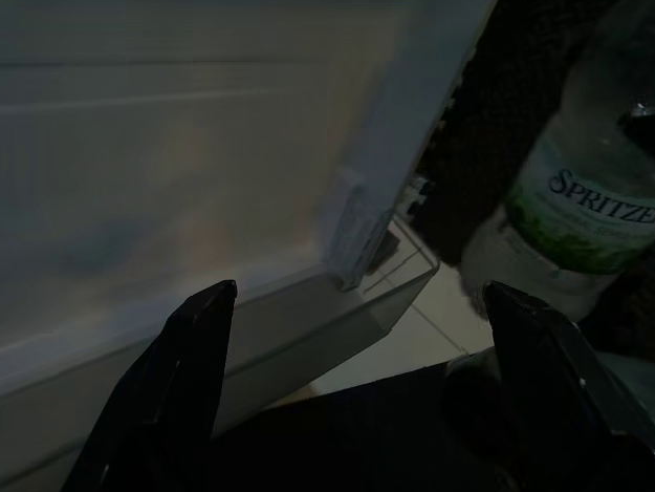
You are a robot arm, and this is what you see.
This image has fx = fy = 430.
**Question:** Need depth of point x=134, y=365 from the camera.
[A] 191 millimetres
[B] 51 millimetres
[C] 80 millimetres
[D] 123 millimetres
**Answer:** C

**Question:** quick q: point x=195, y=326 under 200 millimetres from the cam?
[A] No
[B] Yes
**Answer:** B

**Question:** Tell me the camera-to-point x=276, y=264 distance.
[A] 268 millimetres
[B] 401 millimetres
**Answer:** B

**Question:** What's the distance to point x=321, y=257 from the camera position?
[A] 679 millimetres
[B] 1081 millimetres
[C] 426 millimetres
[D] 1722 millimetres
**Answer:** C

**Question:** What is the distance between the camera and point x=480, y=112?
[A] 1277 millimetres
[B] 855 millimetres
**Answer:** B

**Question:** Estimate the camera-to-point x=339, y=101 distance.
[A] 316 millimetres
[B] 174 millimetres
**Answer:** A

